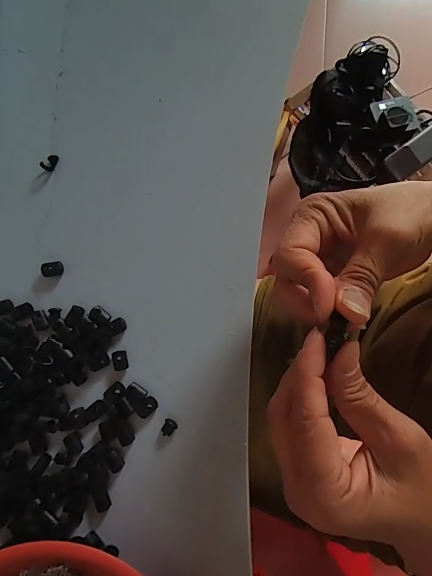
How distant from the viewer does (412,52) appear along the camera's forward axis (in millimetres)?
1154

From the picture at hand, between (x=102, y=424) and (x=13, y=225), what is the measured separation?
0.175m

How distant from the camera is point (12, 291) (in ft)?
0.894

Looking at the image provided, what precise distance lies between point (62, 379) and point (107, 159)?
0.614 ft

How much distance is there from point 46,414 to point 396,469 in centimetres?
22.8

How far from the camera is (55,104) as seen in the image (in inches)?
11.41

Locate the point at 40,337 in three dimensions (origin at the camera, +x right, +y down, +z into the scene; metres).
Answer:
(-0.137, 0.039, 0.268)

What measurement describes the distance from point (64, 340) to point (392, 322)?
0.314m

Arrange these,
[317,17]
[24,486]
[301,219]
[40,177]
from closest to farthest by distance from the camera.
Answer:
[301,219] → [24,486] → [40,177] → [317,17]

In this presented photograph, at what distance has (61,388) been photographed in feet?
0.856

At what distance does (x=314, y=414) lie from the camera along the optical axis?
0.535 ft

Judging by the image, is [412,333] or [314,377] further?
[412,333]

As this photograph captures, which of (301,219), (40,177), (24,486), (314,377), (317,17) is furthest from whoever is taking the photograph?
(317,17)

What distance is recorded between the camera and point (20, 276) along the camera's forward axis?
275 mm

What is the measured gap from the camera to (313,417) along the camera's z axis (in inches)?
6.39

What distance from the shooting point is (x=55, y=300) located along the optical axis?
270 millimetres

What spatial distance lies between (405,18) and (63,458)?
151.6 cm

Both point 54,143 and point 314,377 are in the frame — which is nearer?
point 314,377

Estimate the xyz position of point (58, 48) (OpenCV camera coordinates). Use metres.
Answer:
(-0.133, -0.203, 0.292)

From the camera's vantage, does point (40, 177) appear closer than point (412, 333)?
Yes

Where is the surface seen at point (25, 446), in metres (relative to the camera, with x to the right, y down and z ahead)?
(-0.141, 0.117, 0.254)

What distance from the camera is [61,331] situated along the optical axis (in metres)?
0.264

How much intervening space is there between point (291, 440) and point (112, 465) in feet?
0.487
